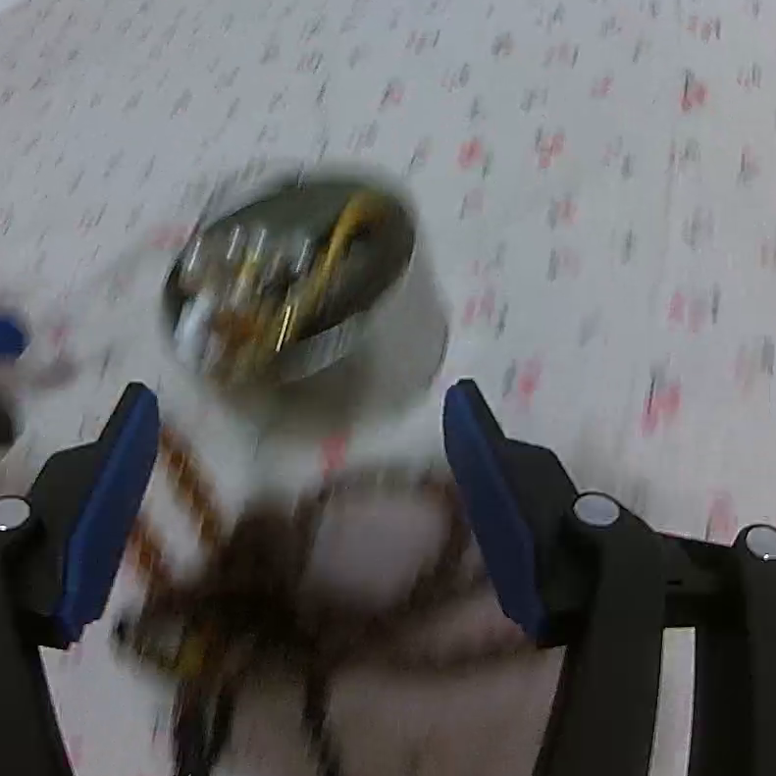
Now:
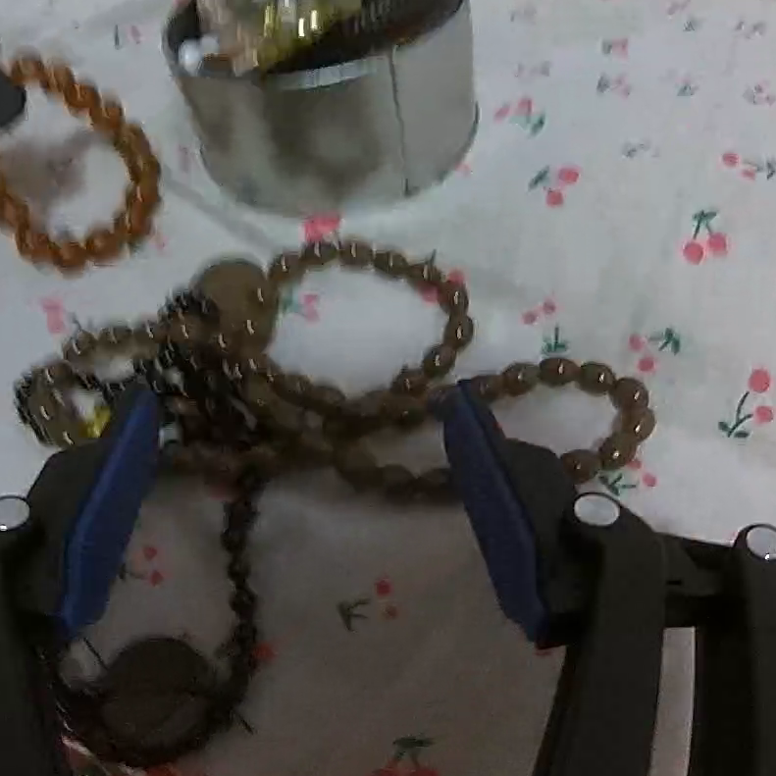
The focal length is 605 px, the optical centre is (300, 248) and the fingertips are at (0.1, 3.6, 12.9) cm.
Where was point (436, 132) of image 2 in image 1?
[415, 356]
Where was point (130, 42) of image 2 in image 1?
[123, 298]
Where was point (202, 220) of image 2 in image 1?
[228, 470]
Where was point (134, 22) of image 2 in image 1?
[121, 277]
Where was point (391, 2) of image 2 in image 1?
[360, 251]
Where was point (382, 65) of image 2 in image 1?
[362, 333]
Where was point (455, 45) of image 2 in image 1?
[418, 268]
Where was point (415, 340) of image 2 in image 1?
[425, 542]
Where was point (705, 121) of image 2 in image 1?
[652, 272]
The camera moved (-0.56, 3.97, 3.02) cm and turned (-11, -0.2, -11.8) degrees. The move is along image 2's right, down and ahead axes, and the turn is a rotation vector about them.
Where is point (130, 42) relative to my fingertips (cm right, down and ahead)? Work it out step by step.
Same point in image 1: (123, 298)
Lens distortion: too large to triangulate
Depth by eye ~ 24.5 cm
Right of the camera ~ -7.4 cm
Down from the camera ~ -8.9 cm
Offset = (right, down, depth) - fingertips = (-7.4, -8.9, 24.5) - (0.1, 3.6, 12.9) = (-7.5, -12.5, 11.6) cm
Between the fingers? no
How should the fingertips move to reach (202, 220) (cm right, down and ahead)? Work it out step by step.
Same point in image 1: (228, 470)
Lens distortion: too large to triangulate
Depth by eye ~ 19.1 cm
Right of the camera = (x - centre x) * depth / focal length = (202 - 300) * 19.1 / 605 = -3.1 cm
Down from the camera = (y - centre y) * depth / focal length = (220 - 248) * 19.1 / 605 = -0.9 cm
Offset = (right, down, depth) - fingertips = (-3.1, -0.9, 19.1) - (0.1, 3.6, 12.9) = (-3.2, -4.5, 6.2) cm
Between the fingers? no
